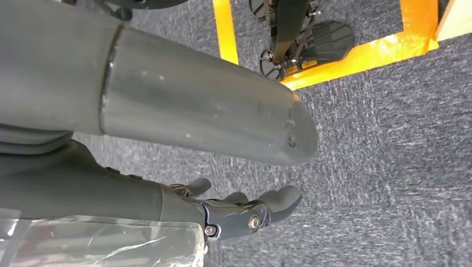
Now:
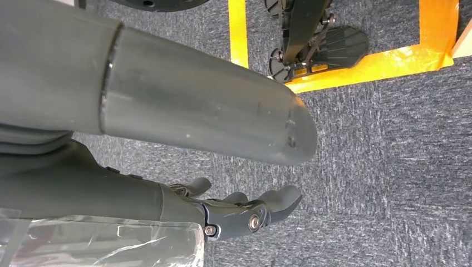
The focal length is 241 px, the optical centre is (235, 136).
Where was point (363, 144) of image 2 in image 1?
[360, 134]
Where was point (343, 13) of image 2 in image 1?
[326, 9]
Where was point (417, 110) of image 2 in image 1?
[409, 95]
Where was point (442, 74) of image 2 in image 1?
[429, 58]
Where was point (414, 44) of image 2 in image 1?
[398, 31]
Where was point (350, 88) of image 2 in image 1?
[341, 80]
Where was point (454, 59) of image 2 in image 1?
[439, 42]
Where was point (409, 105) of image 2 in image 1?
[401, 91]
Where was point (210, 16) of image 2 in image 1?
[198, 25]
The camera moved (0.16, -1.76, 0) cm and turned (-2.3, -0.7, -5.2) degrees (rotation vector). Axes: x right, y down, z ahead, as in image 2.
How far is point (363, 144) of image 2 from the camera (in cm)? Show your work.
Match in image 1: (360, 134)
Lens distortion: small
With the camera's turn undone = (360, 134) rotated by (2.3, 0.7, 5.2) degrees = (364, 136)
Shift in y = 136 − 144 = -8 px, too small to triangulate
Depth ≈ 52.2 cm
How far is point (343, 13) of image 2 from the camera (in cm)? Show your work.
Match in image 1: (326, 9)
Lens distortion: small
With the camera's turn undone = (326, 9) rotated by (2.3, 0.7, 5.2) degrees = (343, 5)
Shift in y = 5 − 13 = -8 px, too small to triangulate
Depth ≈ 54.2 cm
